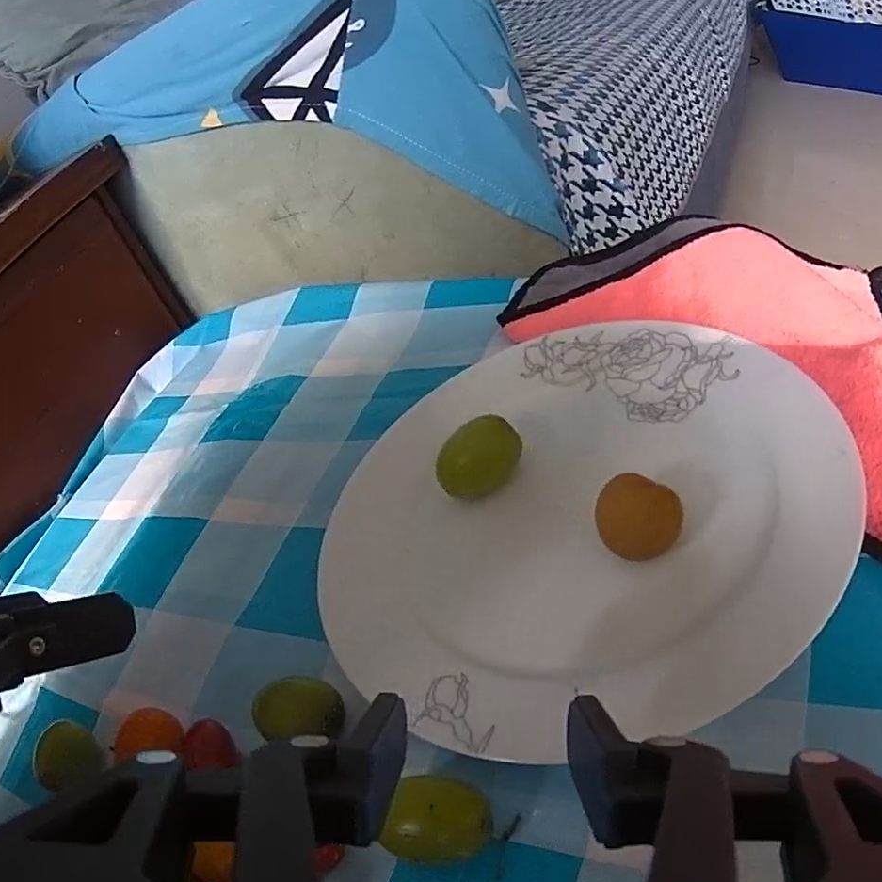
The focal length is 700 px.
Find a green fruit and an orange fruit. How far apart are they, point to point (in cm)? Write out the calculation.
Green fruit: pixel (478, 457), depth ~ 26.9 cm
Orange fruit: pixel (636, 516), depth ~ 22.9 cm
Gap in the image plane ~ 5.8 cm
Depth gap = 26.9 - 22.9 = 4.0 cm
Total distance = sqrt(gap in the image plane**2 + depth gap**2) = sqrt(5.8**2 + 4.0**2) = 7.0 cm
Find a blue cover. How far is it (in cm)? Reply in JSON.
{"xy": [323, 103], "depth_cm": 34.4}
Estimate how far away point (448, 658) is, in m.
0.23
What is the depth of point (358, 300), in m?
0.44
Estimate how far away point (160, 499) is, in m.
0.37
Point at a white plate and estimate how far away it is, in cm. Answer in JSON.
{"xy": [728, 628], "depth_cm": 20.1}
